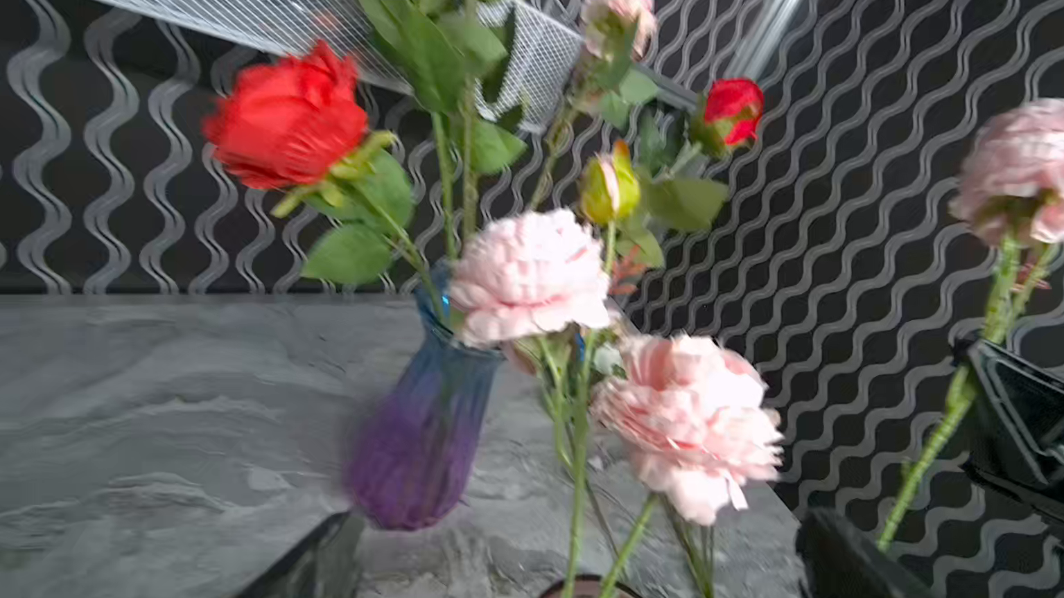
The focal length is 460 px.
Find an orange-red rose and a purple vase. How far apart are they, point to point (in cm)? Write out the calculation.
Orange-red rose: at (289, 122), depth ≈ 22.3 cm
Purple vase: at (419, 436), depth ≈ 38.9 cm
Difference in the image plane ≈ 19.5 cm
Depth difference = 38.9 − 22.3 = 16.6 cm
Straight-line distance = √(difference in the image plane² + depth difference²) = √(19.5² + 16.6²) = 25.6 cm
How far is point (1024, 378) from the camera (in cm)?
27.8
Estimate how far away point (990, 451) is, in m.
0.294
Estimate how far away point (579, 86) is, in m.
0.477
